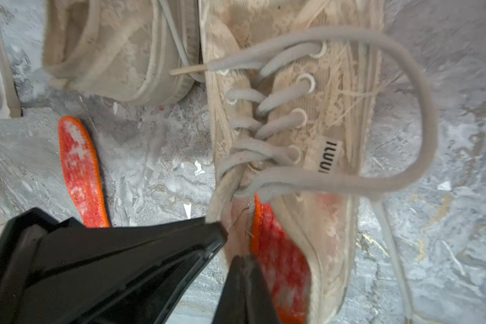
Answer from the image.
**Question:** how far left or right do the fingers have to go to be in line with the orange-red insole at (80,163)
1: left by 21.8 cm 2: right by 21.8 cm
**Answer:** 1: left by 21.8 cm

**Question:** quick one: wrist camera frame, up or down for the fingers to point at the shoe at (291,1)
1: down 2: up
**Answer:** 2: up

**Question:** how far forward along the gripper's axis is the shoe at (291,1) relative to the finger tips
1: 7.5 cm 2: 19.3 cm 3: 12.1 cm
**Answer:** 1: 7.5 cm

**Question:** Would you say the shoe at (291,1) is left or right of the gripper?
1: left 2: right
**Answer:** 2: right

**Question:** Along the viewing direction, how far away is the orange-red insole at (80,163)?
1: 13.7 cm 2: 133.0 cm 3: 62.3 cm 4: 29.2 cm
**Answer:** 4: 29.2 cm

